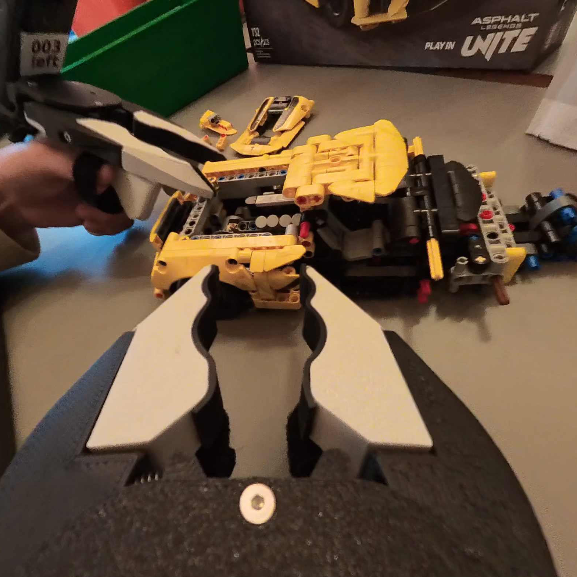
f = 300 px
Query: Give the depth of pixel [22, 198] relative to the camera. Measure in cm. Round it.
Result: 23 cm
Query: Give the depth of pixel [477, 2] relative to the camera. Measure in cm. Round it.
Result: 29 cm
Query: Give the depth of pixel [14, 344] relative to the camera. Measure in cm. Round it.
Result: 23 cm
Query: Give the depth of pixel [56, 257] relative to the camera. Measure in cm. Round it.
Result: 30 cm
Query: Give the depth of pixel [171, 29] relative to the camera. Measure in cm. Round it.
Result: 40 cm
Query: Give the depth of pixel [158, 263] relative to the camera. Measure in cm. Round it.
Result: 19 cm
